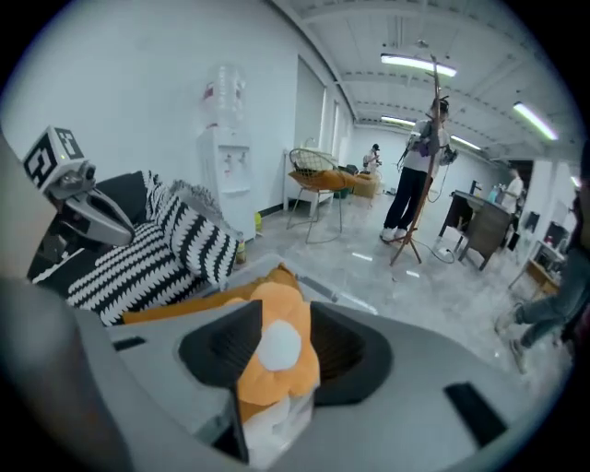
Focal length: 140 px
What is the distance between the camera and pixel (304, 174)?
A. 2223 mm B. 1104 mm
B
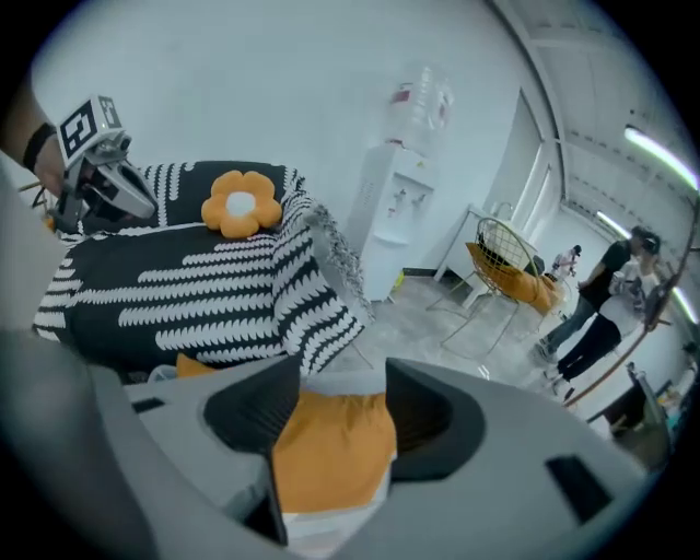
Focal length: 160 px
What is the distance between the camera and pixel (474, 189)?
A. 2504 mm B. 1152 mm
B
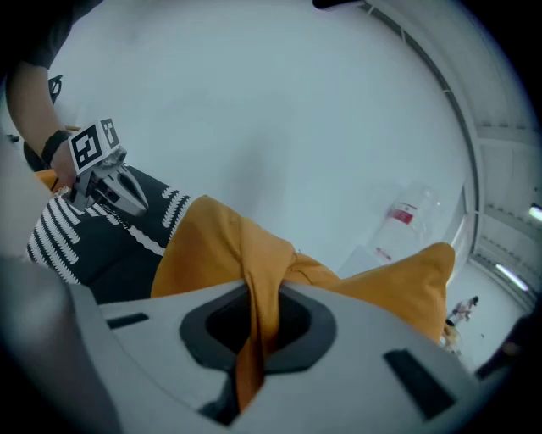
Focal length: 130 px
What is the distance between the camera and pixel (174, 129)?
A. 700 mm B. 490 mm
B
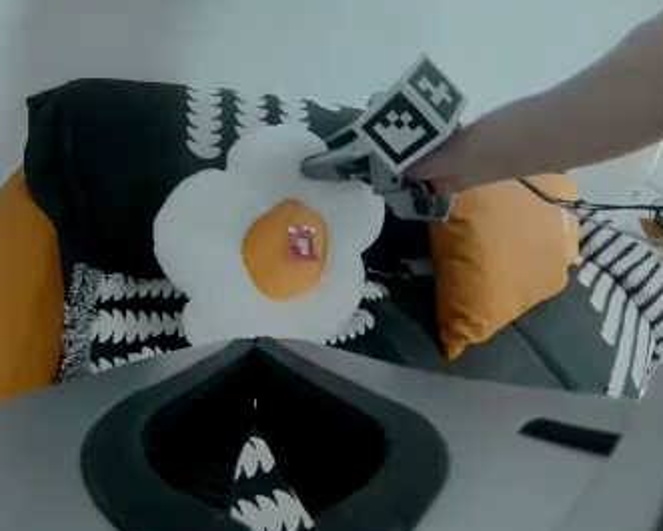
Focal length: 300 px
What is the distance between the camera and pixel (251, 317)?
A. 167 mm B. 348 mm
B
